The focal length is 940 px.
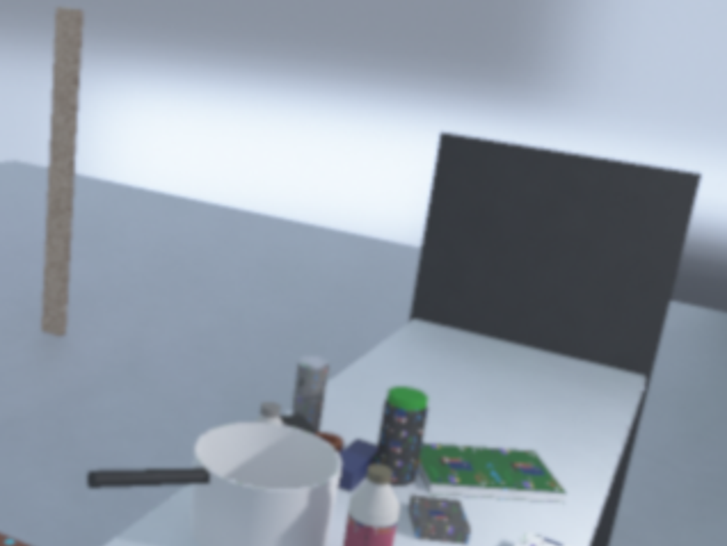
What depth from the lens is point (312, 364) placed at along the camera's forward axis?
1570mm

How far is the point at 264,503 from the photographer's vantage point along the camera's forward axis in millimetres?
1175

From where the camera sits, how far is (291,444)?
1.361m

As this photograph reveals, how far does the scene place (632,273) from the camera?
216.4 cm

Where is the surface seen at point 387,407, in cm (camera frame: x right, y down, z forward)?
(3.6, 20.9, 146.0)

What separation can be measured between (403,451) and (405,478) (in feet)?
0.159

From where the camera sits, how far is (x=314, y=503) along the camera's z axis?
3.959 ft

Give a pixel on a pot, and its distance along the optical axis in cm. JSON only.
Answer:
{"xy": [243, 510], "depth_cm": 118.0}

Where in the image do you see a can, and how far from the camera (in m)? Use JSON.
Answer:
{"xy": [309, 389], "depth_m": 1.572}

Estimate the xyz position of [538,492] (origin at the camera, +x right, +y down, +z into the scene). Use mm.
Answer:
(272, 346, 1509)

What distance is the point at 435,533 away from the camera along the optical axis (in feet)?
4.383

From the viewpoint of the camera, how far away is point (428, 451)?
1588mm

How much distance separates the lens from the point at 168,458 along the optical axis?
2727 millimetres

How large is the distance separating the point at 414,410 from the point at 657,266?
91.8 centimetres
